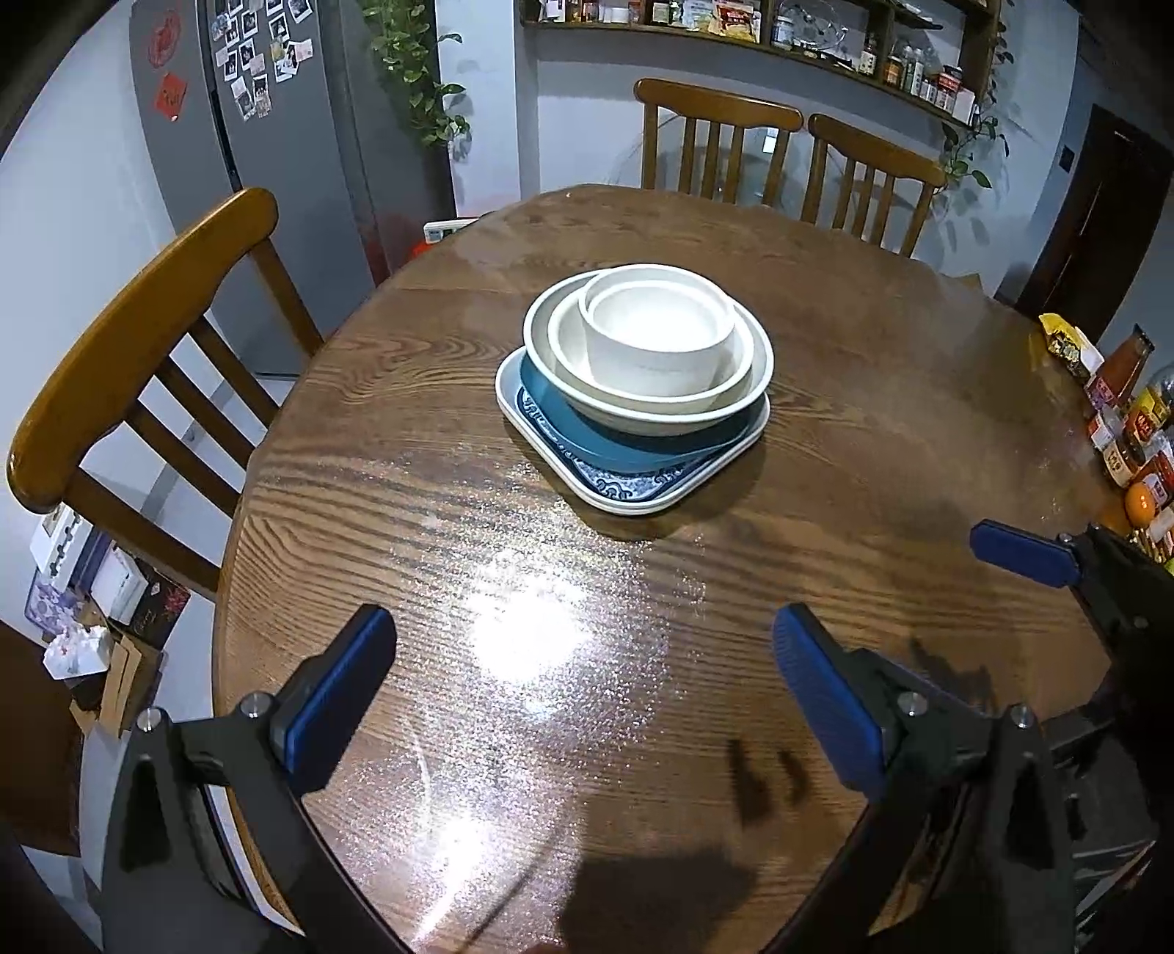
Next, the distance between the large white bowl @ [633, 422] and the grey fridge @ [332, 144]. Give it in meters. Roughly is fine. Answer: I'd say 1.03 meters.
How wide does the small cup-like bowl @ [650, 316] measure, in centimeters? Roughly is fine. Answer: Maybe 7 centimeters.
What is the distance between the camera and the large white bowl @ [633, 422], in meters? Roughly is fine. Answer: About 0.22 meters.
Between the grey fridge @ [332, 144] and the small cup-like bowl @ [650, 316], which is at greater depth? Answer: The grey fridge, by depth.
